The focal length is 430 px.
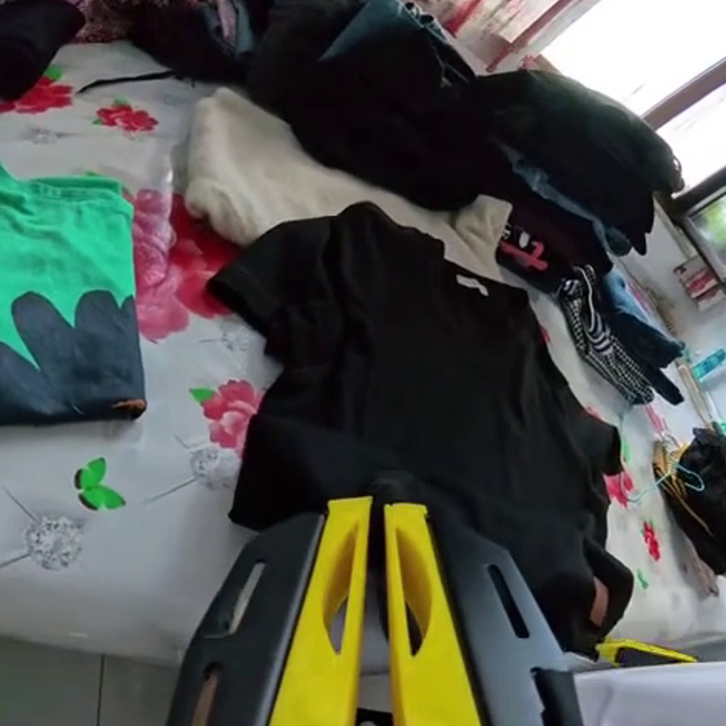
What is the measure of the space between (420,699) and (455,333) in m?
0.547

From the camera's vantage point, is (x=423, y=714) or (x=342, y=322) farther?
(x=342, y=322)

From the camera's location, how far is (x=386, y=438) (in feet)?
1.362

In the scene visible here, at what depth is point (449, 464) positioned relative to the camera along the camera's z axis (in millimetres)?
448

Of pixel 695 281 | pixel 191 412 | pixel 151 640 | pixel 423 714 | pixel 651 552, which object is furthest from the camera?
pixel 695 281

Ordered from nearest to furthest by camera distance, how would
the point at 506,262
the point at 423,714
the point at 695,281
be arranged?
the point at 423,714 < the point at 506,262 < the point at 695,281

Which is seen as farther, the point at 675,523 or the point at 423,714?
the point at 675,523

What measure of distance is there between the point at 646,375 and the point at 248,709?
1161mm

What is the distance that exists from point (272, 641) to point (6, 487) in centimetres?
26.5

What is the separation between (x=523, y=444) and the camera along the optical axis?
21.91 inches

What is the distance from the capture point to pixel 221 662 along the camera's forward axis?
6.2cm

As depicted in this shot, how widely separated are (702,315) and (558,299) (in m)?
1.901

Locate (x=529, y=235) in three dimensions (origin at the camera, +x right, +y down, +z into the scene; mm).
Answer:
(330, -276, 860)

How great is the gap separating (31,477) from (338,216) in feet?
1.337

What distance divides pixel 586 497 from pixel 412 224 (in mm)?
490

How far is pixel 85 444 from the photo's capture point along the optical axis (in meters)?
0.269

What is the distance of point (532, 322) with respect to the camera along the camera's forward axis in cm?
68.0

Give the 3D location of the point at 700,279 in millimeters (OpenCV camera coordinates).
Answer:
(1884, -621, 2083)

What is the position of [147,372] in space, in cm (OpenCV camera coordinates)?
(-17.5, -0.1, 33.5)

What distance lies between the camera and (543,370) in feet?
2.228

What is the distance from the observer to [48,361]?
0.267m

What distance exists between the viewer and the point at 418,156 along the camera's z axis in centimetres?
67.0
